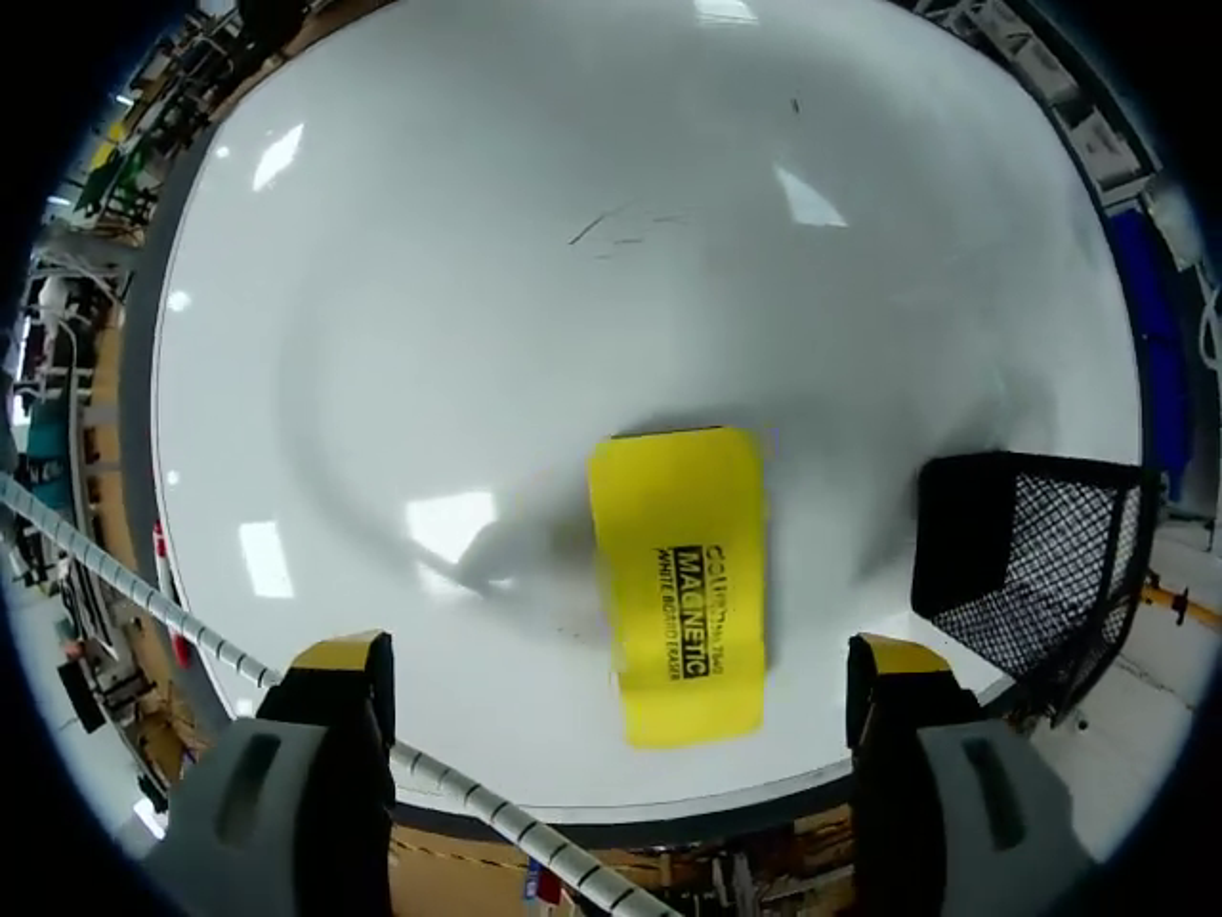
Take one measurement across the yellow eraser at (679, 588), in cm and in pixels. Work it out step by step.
True size ≈ 4.8 cm
Endpoints: (605, 596), (765, 579)
Apparent size = √((765 − 605)² + (596 − 579)²) = 161 px
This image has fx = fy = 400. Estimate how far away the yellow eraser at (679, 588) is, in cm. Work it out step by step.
Depth = focal length × true size ÷ apparent size = 400 × 4.8 ÷ 161 = 11.9 cm
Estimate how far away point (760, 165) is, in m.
0.124
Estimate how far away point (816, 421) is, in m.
0.134
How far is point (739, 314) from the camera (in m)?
0.131
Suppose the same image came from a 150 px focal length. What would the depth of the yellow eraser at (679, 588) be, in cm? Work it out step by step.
Depth = focal length × true size ÷ apparent size = 150 × 4.8 ÷ 161 = 4.5 cm
